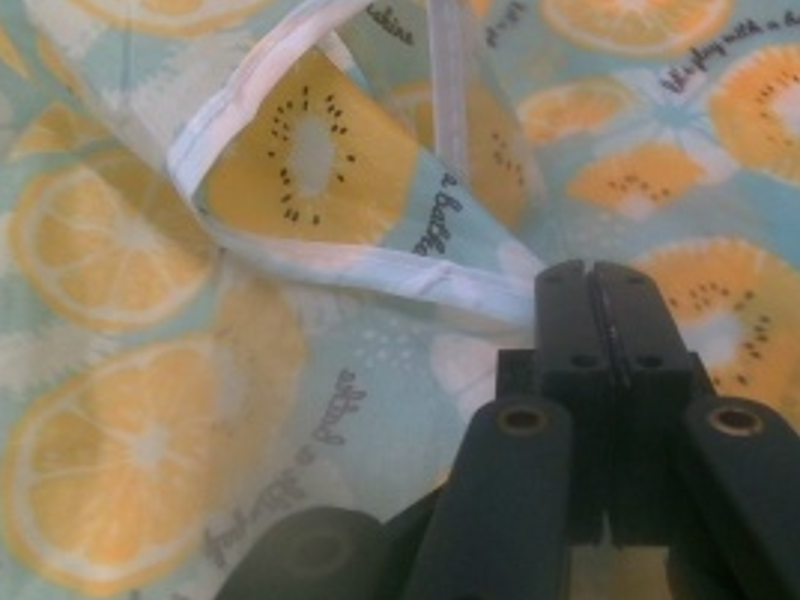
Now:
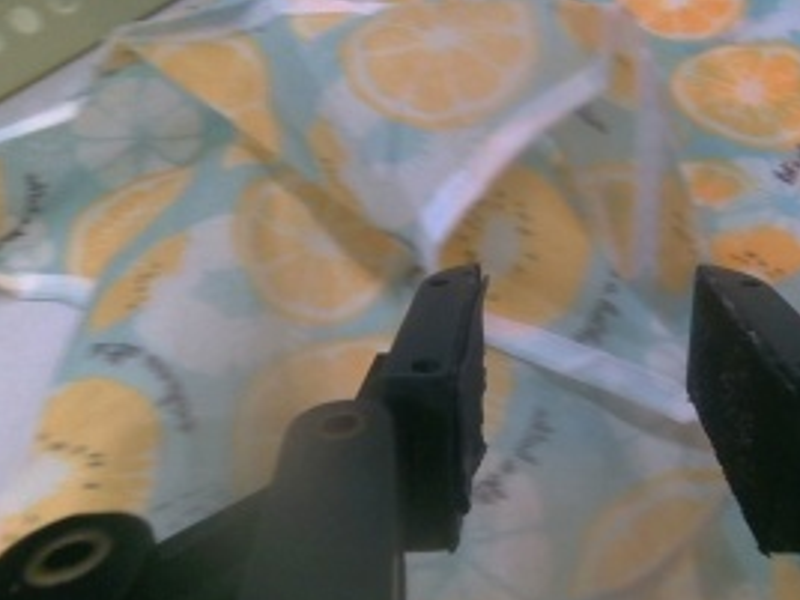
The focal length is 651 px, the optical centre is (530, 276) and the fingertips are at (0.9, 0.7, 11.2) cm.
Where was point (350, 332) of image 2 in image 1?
[166, 333]
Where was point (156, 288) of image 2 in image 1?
out of view
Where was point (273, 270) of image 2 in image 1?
[69, 272]
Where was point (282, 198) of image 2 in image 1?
[89, 187]
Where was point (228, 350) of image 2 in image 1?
out of view
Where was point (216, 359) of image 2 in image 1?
out of view
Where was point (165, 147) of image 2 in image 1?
out of view
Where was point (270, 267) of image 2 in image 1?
[65, 269]
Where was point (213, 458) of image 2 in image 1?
out of view
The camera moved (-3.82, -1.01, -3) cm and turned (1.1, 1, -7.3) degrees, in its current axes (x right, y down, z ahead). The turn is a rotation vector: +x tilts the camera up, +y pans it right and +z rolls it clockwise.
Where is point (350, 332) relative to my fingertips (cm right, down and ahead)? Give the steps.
In image 1: (166, 333)
Lens distortion: small
With the camera's turn undone = (166, 333) rotated by (-1.1, -1, 7.3) degrees = (145, 298)
Shift in x = 145 - 350 = -205 px
Pixels from centre = 145 - 530 = -385 px
Depth = (focal length × move right - pixels from centre × move ahead) / shift = (651 × (-3.82) - (-385) × (-3)) / (-205) = (-2486.82 - 1155) / (-205) = -3641.82 / (-205) = 17.8 cm
Right of the camera = (x - centre x) × depth / focal length = (350 - 530) × 17.8 / 651 = -4.9 cm
Down from the camera = (y - centre y) × depth / focal length = (332 - 276) × 17.8 / 651 = 1.5 cm
From the fingertips = (right, down, depth) - fingertips = (-4.9, 1.5, 17.8) - (0.9, 0.7, 11.2) = (-5.8, 0.8, 6.6) cm
If I closed now, would that point be between the fingertips? no
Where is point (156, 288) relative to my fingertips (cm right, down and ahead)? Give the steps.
In image 1: out of view, so can't triangulate
Depth ≈ 16.8 cm
Right of the camera = (x - centre x) × depth / focal length = (156 - 530) × 16.8 / 651 = -9.7 cm
Down from the camera = (y - centre y) × depth / focal length = (288 - 276) × 16.8 / 651 = 0.3 cm
From the fingertips = (right, down, depth) - fingertips = (-9.7, 0.3, 16.8) - (0.9, 0.7, 11.2) = (-10.6, -0.4, 5.6) cm
If I closed now, would that point be between the fingertips? no
